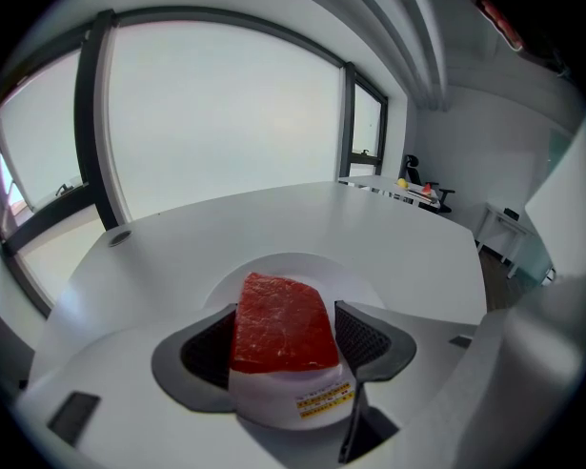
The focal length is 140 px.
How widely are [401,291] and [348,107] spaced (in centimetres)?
142.8

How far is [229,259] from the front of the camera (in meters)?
0.18

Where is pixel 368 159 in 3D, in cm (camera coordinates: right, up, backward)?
(85.3, 84.7, -141.9)

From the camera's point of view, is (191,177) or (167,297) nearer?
(167,297)

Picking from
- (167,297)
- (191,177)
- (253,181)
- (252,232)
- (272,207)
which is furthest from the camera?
(253,181)

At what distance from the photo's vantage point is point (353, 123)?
3.364 feet

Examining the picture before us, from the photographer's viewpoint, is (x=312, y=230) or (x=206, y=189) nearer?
(x=312, y=230)

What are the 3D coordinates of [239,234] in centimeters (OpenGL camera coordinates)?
(-9.2, -0.1, -23.7)

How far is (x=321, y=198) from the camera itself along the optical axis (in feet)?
1.36

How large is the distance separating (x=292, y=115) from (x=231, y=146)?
0.46 meters

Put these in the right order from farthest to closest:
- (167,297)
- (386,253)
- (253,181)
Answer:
1. (253,181)
2. (386,253)
3. (167,297)

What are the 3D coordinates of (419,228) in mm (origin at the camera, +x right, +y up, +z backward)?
(305, 15, -282)

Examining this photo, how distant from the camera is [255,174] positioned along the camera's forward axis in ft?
2.66

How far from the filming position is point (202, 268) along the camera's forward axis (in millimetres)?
166

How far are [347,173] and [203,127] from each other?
119.0 centimetres

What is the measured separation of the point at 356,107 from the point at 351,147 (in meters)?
0.43

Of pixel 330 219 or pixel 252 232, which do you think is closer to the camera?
pixel 252 232

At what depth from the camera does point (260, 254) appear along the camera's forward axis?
19.8 cm

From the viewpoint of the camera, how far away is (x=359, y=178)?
907 millimetres

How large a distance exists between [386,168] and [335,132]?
1.02m

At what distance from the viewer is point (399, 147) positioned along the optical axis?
1377mm

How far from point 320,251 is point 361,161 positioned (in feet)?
5.11

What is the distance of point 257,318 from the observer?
0.07 meters
